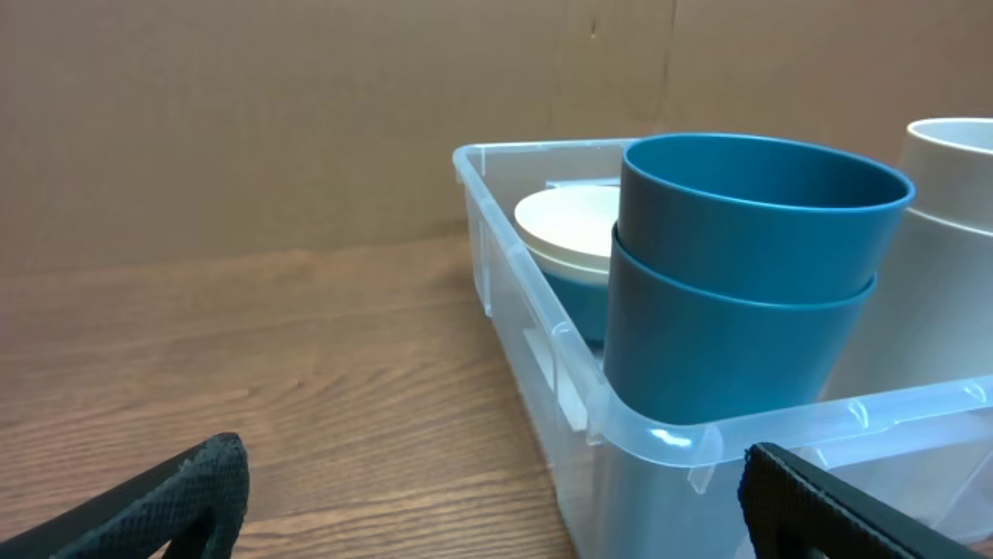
The vertical component of the white cup seen at (947, 156)'s offset from the gripper axis, in the wrist image, is 1 inch up.
Counting only the direction the gripper points, the white cup seen at (947, 156) is ahead of the jaw tips by 5 inches.
For the fingers to line up with the white cup seen at (947, 156), the hand should shift 7 inches to the right.
